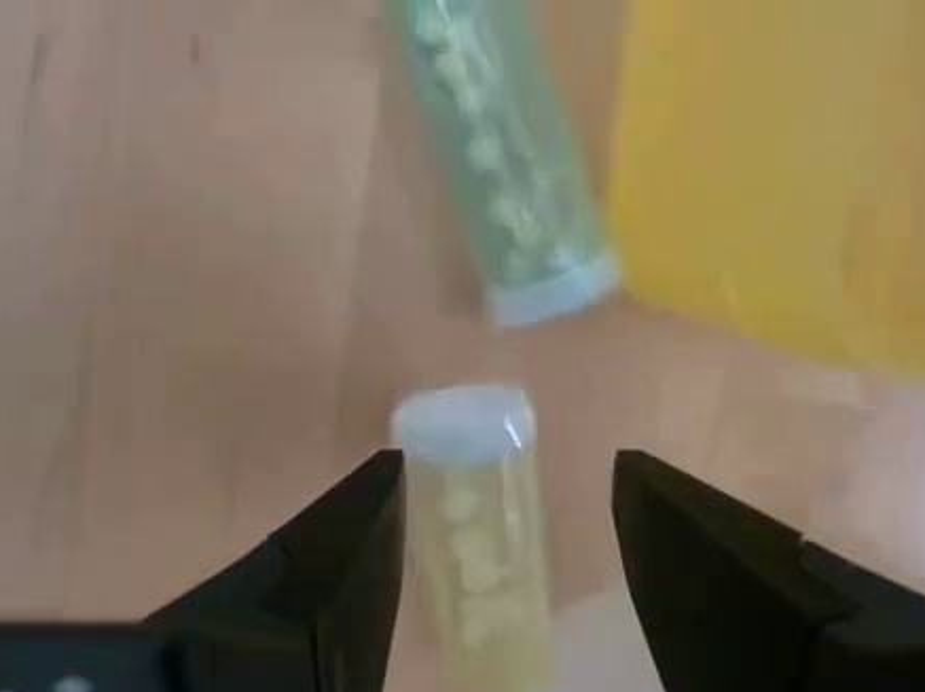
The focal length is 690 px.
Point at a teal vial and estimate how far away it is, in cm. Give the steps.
Location: (498, 157)
Endpoints: (444, 169), (571, 126)
Apparent size = sqrt((571 - 444)^2 + (169 - 126)^2) = 134 px
Real size ≈ 2.5 cm
Distance = focal length * real size / apparent size = 690 * 2.5 / 134 = 12.9 cm
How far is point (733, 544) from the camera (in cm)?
7.7
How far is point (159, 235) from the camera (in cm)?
12.0
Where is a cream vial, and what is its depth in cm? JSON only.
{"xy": [475, 527], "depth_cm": 13.9}
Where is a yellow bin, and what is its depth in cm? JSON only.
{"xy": [858, 172], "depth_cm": 16.7}
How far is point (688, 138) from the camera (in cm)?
14.9
